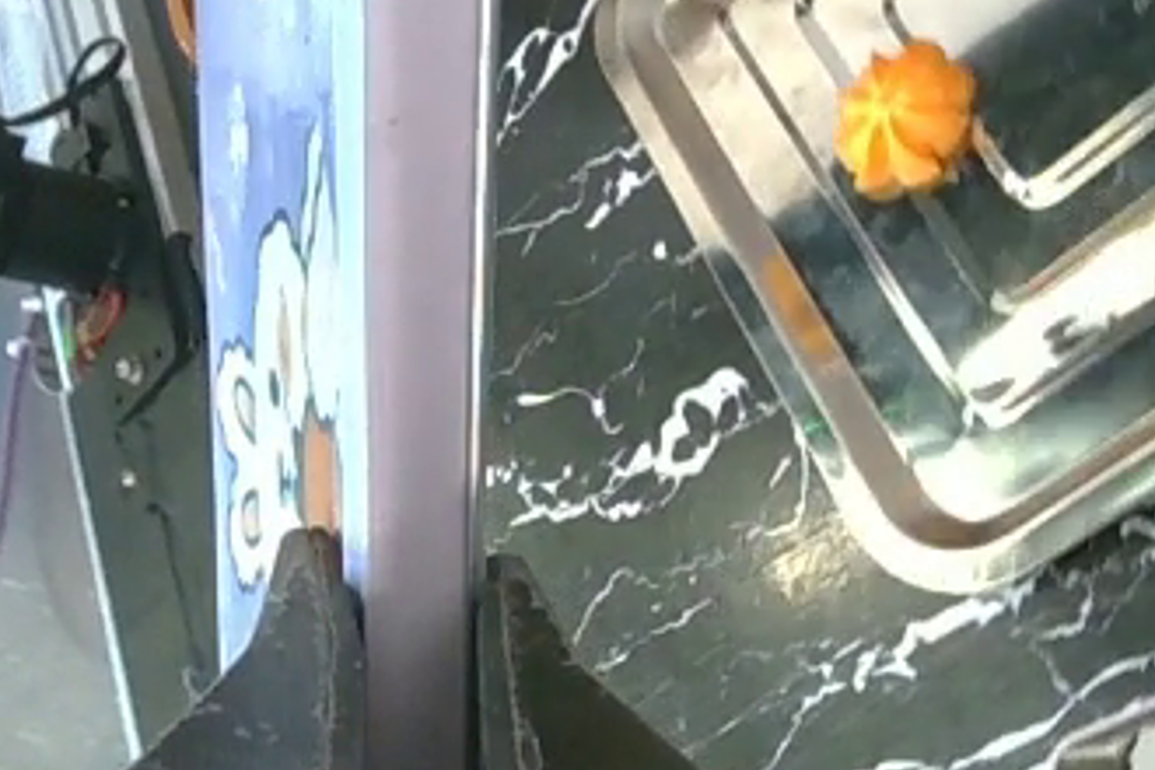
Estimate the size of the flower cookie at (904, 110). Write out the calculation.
Actual span ≈ 4.3 cm
Opposite edges: (904, 47), (904, 194)
Span in pixels = 194 - 47 = 147 px
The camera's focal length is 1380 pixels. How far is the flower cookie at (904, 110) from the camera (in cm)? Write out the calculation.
Distance = focal length · actual span / span in pixels = 1380 · 4.3 / 147 = 40.4 cm
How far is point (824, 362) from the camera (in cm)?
41.4
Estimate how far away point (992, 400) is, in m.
0.376
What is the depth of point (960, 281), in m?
0.388
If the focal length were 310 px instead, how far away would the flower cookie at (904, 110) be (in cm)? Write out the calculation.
Distance = focal length · actual span / span in pixels = 310 · 4.3 / 147 = 9.1 cm
